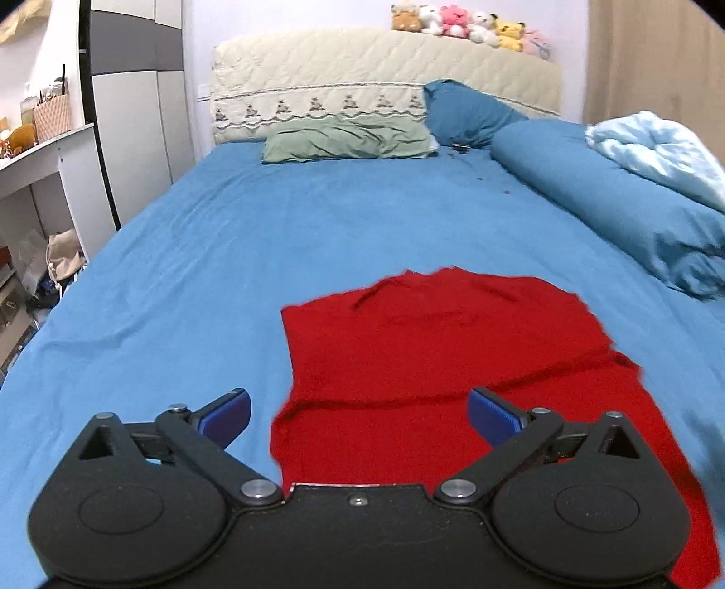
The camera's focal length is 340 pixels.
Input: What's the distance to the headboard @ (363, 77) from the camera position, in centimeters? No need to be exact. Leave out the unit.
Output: 125
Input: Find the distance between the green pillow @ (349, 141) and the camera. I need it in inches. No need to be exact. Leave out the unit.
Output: 43
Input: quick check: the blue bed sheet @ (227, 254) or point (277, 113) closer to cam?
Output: blue bed sheet @ (227, 254)
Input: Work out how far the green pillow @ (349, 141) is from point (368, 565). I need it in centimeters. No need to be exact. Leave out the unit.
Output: 123
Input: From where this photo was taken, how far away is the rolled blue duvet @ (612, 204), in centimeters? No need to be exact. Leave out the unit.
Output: 55
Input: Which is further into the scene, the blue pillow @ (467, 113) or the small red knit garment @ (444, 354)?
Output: blue pillow
